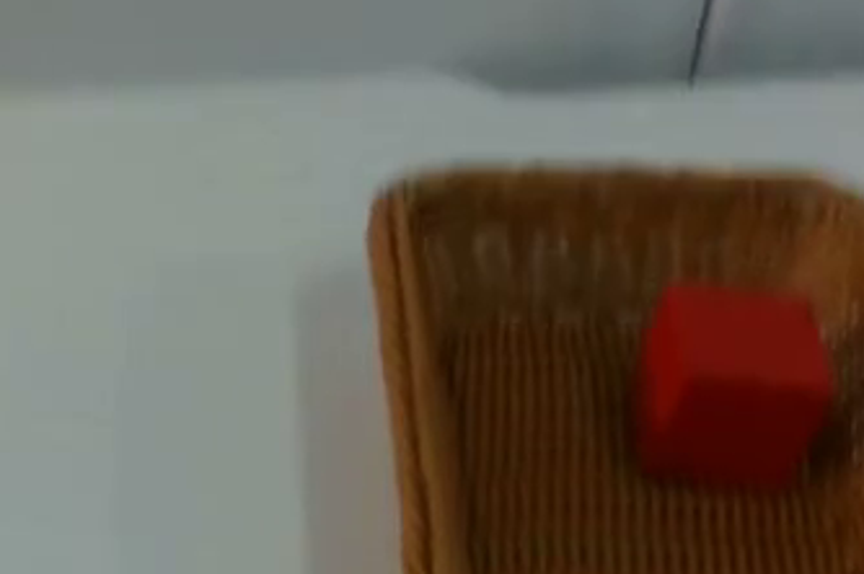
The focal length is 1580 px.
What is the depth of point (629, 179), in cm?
60.2
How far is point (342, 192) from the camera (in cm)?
71.0
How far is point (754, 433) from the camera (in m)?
0.534
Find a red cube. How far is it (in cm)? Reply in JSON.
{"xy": [733, 396], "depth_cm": 52.4}
